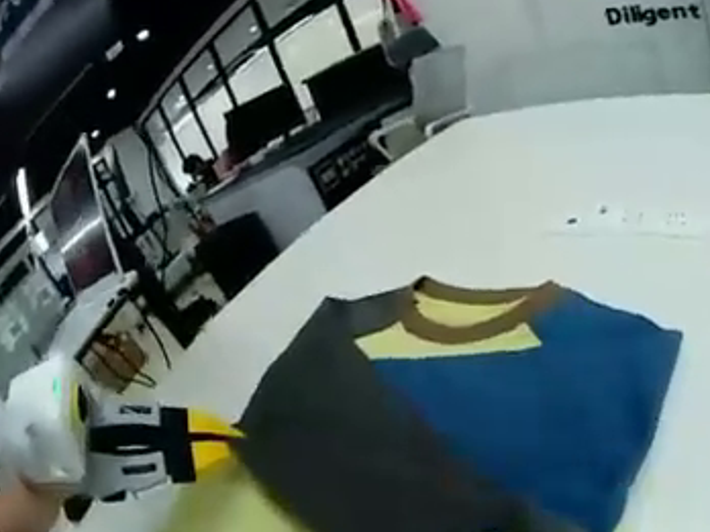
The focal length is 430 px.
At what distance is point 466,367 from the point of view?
0.902ft

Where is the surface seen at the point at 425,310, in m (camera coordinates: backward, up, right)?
(-0.355, -0.038, 0.059)

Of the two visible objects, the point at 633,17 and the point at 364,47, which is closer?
the point at 633,17

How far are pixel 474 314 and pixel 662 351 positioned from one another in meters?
0.15

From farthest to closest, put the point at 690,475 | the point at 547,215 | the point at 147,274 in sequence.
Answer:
the point at 147,274, the point at 547,215, the point at 690,475

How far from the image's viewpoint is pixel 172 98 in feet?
17.20

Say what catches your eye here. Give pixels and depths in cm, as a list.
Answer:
- blue shirt (513,400): 23.0 cm

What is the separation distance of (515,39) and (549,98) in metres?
1.46

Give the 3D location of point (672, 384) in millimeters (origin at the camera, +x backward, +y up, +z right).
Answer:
(-183, -62, 172)

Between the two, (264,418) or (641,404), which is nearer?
(641,404)

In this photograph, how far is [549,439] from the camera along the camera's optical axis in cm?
19.4

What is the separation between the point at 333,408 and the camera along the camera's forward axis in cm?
29.8

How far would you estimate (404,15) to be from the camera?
7.369 feet

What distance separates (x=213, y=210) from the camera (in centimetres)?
277.1

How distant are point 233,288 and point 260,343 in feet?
7.65

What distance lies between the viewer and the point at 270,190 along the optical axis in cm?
233.5

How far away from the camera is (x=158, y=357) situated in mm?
3060

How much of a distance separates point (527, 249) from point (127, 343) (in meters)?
3.46
